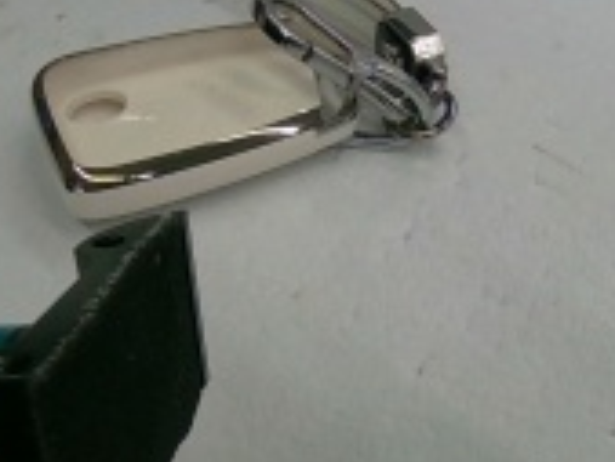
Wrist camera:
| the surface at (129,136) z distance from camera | 16.5 centimeters |
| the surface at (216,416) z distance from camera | 13.9 centimeters |
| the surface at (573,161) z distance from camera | 18.3 centimeters |
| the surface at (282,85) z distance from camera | 17.7 centimeters |
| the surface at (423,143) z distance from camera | 18.6 centimeters |
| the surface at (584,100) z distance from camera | 19.8 centimeters |
